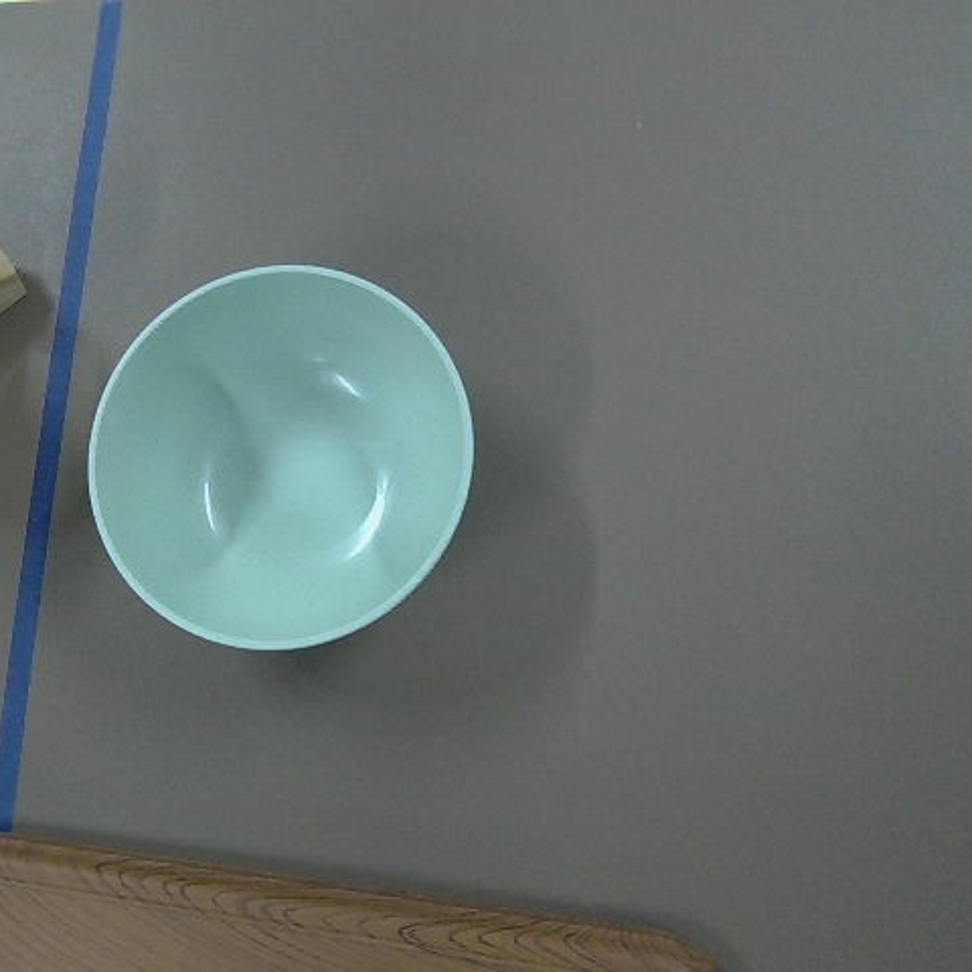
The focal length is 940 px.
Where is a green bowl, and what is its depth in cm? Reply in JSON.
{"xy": [284, 444], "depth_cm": 37.2}
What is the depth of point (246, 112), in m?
0.413
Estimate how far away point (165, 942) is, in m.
0.335
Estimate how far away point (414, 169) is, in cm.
39.6
